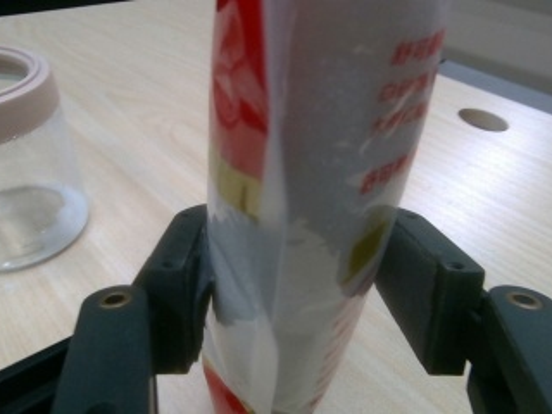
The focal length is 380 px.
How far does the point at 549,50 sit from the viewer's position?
3.554 feet

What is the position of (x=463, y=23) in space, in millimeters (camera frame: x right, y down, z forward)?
(594, -585, 1211)

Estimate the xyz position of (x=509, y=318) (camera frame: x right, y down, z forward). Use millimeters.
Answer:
(39, 18, 63)

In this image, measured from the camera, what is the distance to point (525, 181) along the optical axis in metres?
0.309

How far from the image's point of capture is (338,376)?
173 millimetres

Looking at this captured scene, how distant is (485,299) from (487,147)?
0.322 m

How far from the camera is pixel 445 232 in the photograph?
0.254 meters

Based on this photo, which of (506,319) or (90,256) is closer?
(506,319)

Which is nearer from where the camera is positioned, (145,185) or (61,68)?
(145,185)

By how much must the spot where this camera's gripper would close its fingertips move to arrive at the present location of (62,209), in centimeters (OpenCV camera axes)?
(-11.9, -0.5, 8.4)

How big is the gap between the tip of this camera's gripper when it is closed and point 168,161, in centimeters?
19.5

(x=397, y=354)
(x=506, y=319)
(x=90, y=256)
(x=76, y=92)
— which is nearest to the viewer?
(x=506, y=319)

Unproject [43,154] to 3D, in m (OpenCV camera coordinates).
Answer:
(-0.111, -0.025, 0.173)

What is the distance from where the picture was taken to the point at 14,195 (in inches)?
6.72

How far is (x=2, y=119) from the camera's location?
14.8cm

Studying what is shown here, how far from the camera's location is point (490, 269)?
23.3 centimetres

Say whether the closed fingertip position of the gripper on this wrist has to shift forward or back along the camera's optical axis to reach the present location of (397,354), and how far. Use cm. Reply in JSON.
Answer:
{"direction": "forward", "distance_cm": 7.2}

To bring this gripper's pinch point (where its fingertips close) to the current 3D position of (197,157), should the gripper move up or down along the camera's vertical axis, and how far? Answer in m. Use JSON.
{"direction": "up", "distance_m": 0.045}

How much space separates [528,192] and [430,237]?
0.891 feet

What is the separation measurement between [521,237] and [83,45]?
1.584 ft

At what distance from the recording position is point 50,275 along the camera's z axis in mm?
196

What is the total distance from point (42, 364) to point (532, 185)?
1.146 ft

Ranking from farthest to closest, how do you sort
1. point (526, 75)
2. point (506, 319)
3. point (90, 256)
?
point (526, 75) > point (90, 256) > point (506, 319)

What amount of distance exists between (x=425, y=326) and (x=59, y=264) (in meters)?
0.195

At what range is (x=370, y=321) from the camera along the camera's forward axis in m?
0.197

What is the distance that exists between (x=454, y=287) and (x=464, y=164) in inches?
11.14
